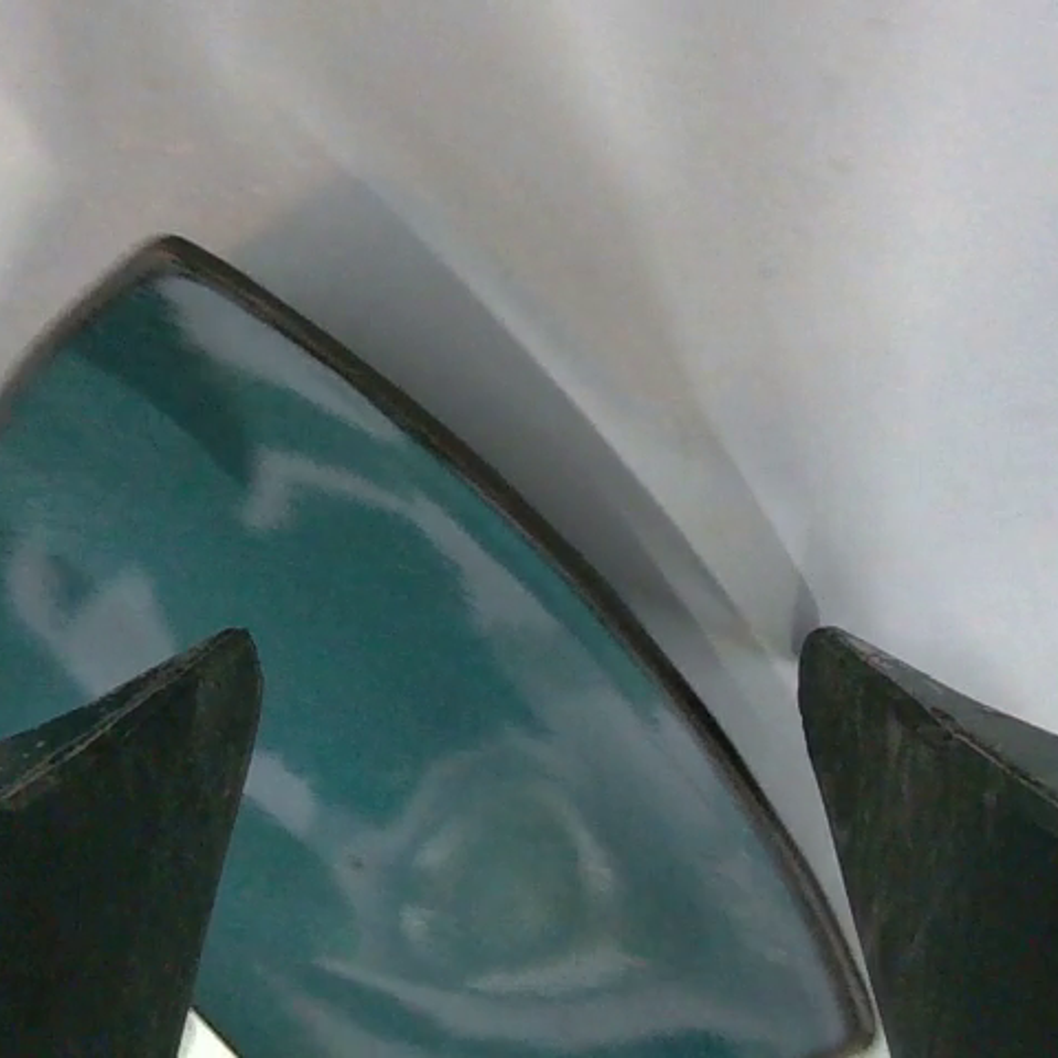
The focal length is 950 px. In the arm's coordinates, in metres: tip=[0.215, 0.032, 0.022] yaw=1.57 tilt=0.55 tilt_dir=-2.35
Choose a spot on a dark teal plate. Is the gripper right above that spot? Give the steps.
Dark teal plate: at (519, 887)
Going straight down, the gripper lands at: (534, 633)
Offset right in the picture ≈ -0.004 m
Offset up in the picture ≈ -0.061 m
Picture right, in the arm's axes = (cos(yaw), sin(yaw)) = (cos(1.57), sin(1.57)) = (0.001, 1.000)
Picture up, in the arm's axes = (-sin(yaw), cos(yaw)) = (-1.000, 0.001)
Move = offset right × picture right + offset up × picture up = -0.004 × (0.001, 1.000) + (-0.061) × (-1.000, 0.001) = (0.061, -0.004) m
Goal = tip + move = (0.215, 0.032) + (0.061, -0.004) = (0.276, 0.028) m
Distance to move = √(0.061² + (-0.004)²) = 0.061 m
Lined up (within 0.02 m)? 0.061 ≥ 0.02, so no
